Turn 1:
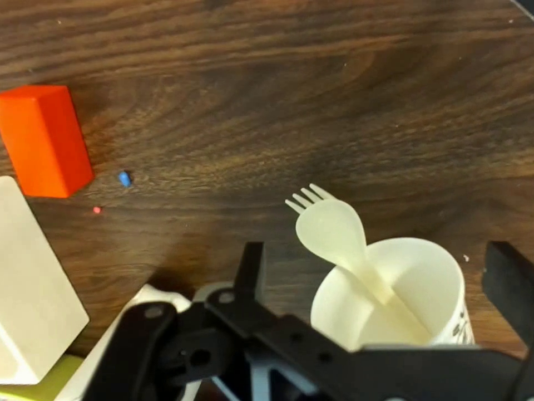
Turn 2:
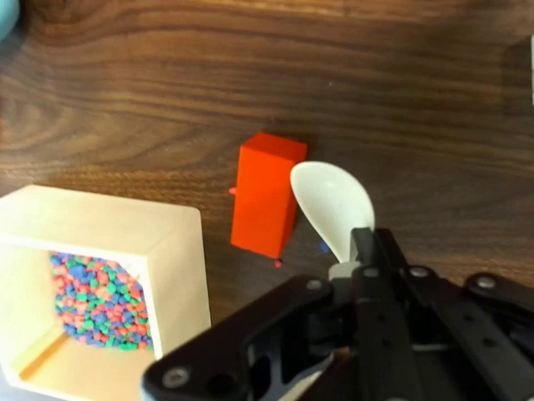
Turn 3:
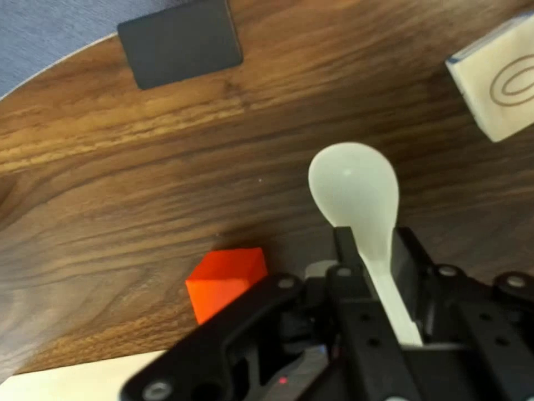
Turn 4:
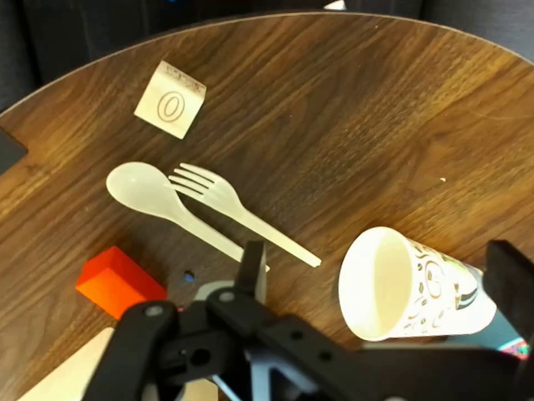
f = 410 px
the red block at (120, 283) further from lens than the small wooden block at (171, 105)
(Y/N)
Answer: Y
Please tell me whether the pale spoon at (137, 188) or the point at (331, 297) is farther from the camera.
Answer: the point at (331, 297)
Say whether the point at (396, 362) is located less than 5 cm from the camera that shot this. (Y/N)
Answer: N
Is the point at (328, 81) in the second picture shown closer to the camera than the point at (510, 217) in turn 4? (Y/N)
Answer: Y
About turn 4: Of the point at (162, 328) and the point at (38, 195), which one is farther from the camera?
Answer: the point at (38, 195)
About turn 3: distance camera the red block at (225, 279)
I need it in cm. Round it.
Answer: 18 cm
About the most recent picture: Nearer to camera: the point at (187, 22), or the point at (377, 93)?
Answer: the point at (377, 93)
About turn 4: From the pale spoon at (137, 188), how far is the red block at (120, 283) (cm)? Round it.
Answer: 7 cm
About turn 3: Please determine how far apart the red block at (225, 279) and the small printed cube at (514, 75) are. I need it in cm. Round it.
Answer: 13 cm
